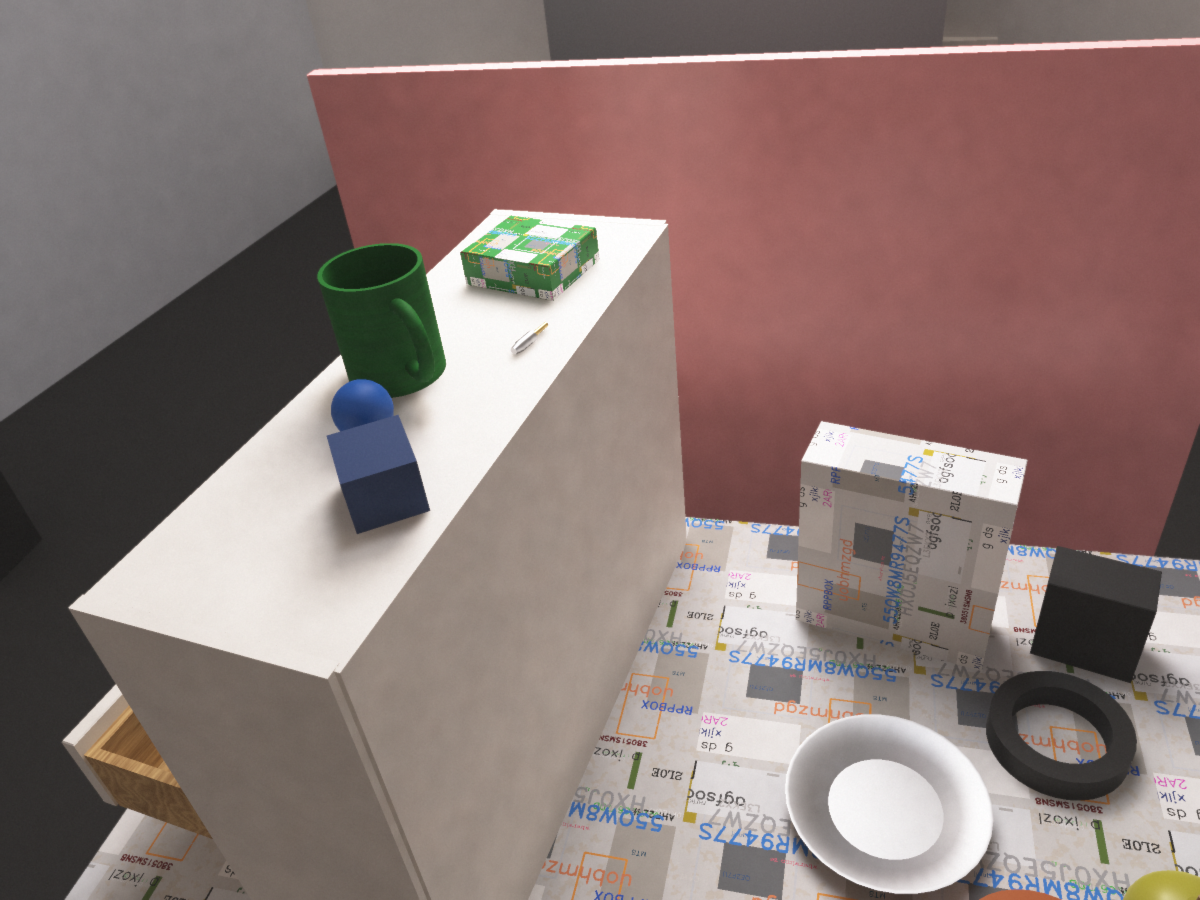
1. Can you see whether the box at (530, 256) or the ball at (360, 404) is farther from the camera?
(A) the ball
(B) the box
(B) the box
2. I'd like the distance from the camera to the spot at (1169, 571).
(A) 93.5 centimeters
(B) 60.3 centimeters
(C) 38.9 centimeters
(A) 93.5 centimeters
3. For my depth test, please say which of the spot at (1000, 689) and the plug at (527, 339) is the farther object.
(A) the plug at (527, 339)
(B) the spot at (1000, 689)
(B) the spot at (1000, 689)
